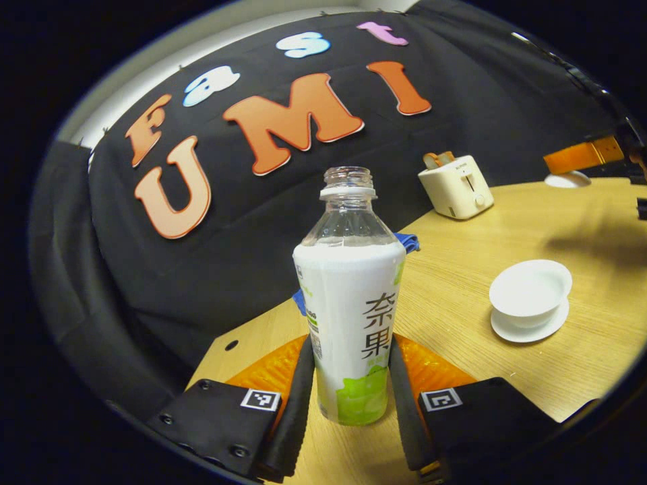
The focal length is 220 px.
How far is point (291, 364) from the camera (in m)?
0.097
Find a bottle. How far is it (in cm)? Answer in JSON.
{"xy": [350, 253], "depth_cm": 9.0}
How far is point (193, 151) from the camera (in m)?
0.461
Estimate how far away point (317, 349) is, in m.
0.112
